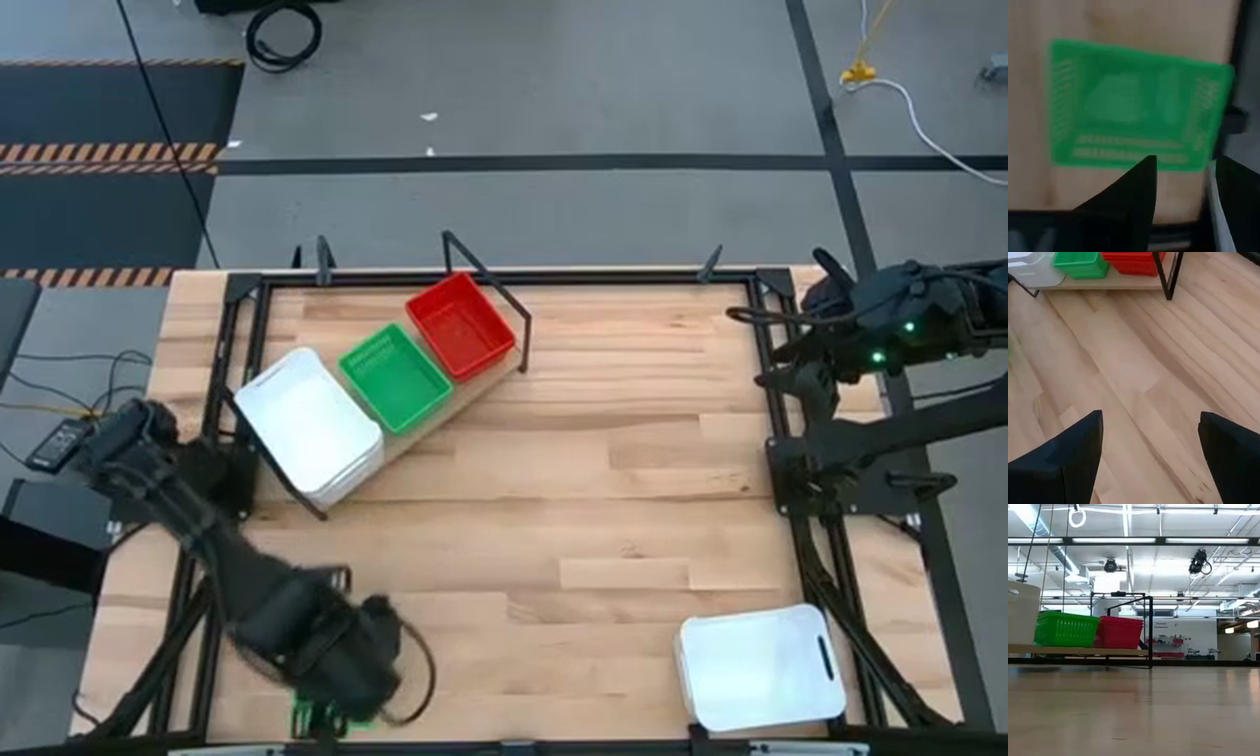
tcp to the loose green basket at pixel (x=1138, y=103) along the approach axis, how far 15.8 cm.
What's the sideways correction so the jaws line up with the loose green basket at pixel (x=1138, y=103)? 4.4 cm left.
